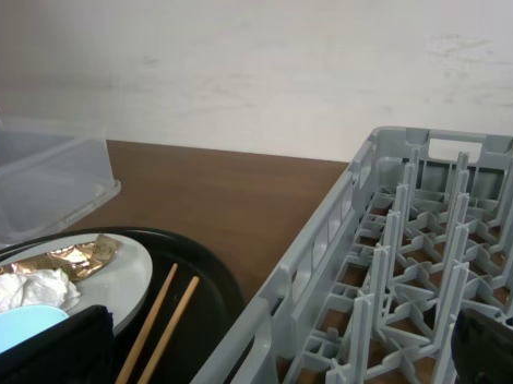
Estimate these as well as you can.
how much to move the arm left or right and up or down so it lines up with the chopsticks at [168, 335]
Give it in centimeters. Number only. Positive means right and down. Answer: (-9.8, 16.5)
